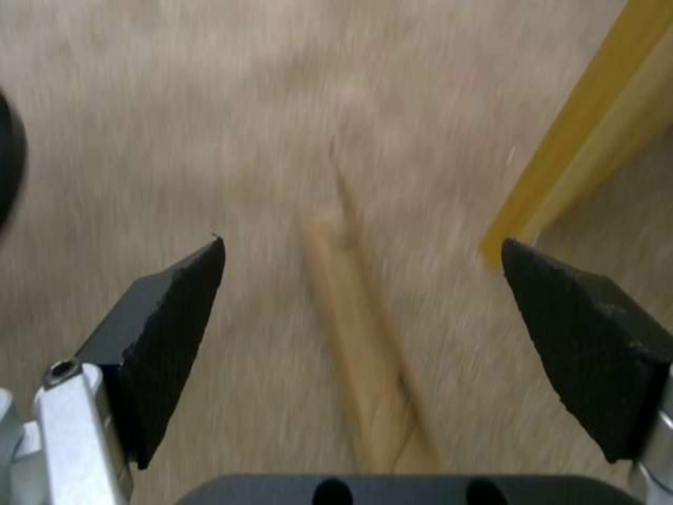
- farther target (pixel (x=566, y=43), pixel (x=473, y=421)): pixel (x=566, y=43)
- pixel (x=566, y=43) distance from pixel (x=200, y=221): 53.9 cm
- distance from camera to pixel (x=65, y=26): 39.8 cm
